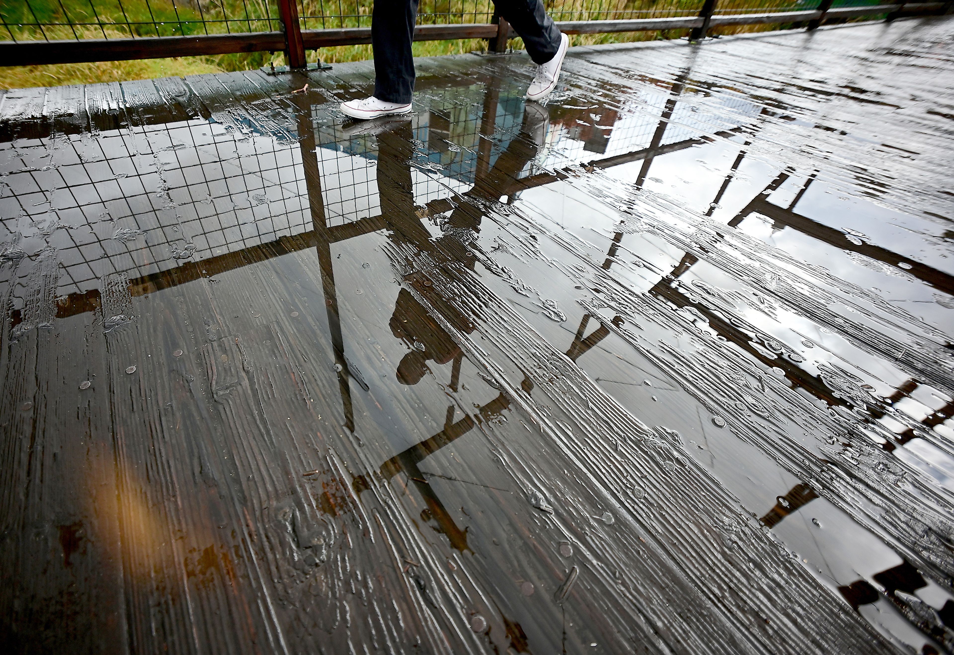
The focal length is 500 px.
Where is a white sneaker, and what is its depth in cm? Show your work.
Pixel: (373, 108)
Edges: (341, 109), (410, 108)
Size in the image = √((410 - 341)² + (109 - 108)²) = 69 px
Actual size ≈ 25.3 cm
Depth = focal length × actual size / size in the image = 500 × 25.3 / 69 = 183.3 cm
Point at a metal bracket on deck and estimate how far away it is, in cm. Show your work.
Pixel: (288, 70)
Edges: (261, 70), (330, 66)
Size in the image = √((330 - 261)² + (70 - 66)²) = 69 px
Actual size ≈ 30.9 cm
Depth = focal length × actual size / size in the image = 500 × 30.9 / 69 = 223.9 cm
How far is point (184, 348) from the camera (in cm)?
97.9
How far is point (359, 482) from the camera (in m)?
0.839
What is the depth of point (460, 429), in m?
0.908
